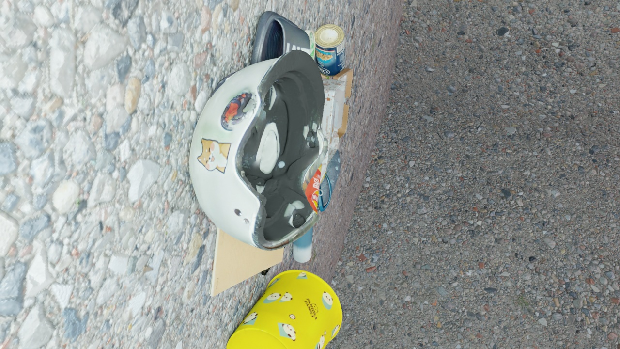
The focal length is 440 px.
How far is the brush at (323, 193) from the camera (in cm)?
133.9
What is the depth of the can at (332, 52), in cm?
110.5
